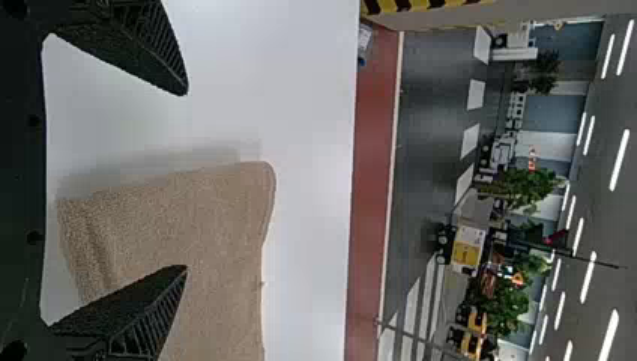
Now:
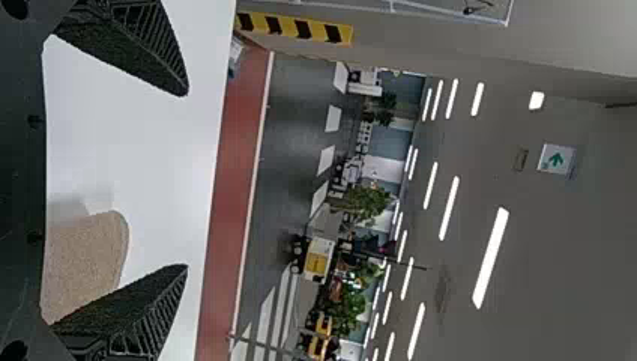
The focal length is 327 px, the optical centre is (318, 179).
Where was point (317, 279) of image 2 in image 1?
[467, 271]
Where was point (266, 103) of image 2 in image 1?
[399, 88]
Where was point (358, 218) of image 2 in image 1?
[513, 204]
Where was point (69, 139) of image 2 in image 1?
[217, 133]
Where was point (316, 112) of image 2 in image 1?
[455, 89]
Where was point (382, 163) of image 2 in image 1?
[543, 138]
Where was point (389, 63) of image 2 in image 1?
[548, 13]
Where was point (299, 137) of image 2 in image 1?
[437, 119]
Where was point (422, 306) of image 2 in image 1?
[615, 313]
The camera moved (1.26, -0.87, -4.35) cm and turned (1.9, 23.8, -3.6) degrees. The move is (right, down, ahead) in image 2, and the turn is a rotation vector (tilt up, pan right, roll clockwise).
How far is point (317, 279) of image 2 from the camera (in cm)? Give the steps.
In image 1: (467, 271)
Lens distortion: small
Corrected for the turn = (467, 271) rotated by (-1.9, -23.8, 3.6) degrees = (317, 279)
Shift in x = 317 - 317 = 0 px, too small to triangulate
Estimated depth ≈ 572.5 cm
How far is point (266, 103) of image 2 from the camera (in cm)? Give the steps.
In image 1: (399, 88)
Lens distortion: small
Corrected for the turn = (399, 88) rotated by (-1.9, -23.8, 3.6) degrees = (266, 102)
Shift in y = 102 - 103 = -1 px, too small to triangulate
Estimated depth ≈ 318.4 cm
